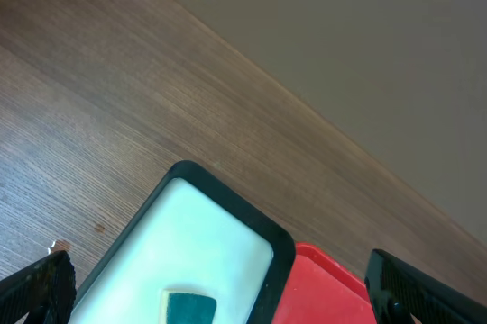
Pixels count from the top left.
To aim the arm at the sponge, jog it 3.1 centimeters left and 18.8 centimeters down.
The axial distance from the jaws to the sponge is 12.6 centimeters.
